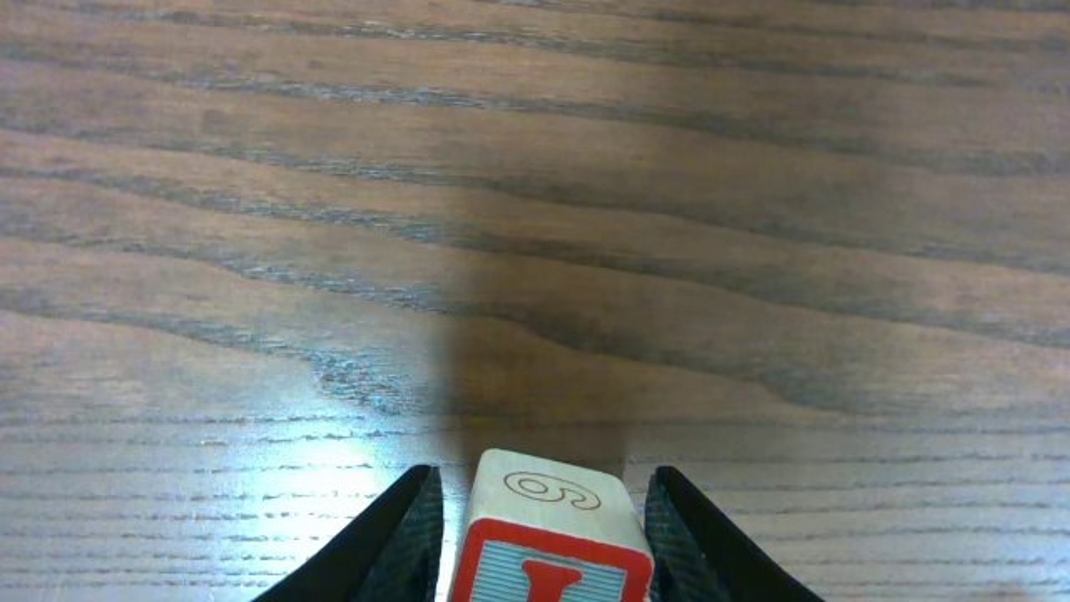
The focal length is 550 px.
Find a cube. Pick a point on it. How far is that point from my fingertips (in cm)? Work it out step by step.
Where the fingertips would meet: pixel (534, 494), depth ≈ 9.5 cm
Cube: pixel (555, 549), depth ≈ 8.1 cm
Forward = object depth - fingertip depth = 8.1 - 9.5 = -1.4 cm
Right of the fingertips ≈ 0.3 cm
Down from the fingertips ≈ 0.3 cm
Straight-line distance = √(forward² + right² + down²) = √((-1.4)² + 0.3² + 0.3²) = 1.5 cm
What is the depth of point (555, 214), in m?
0.108
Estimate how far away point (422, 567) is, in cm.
8.6
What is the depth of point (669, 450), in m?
0.113
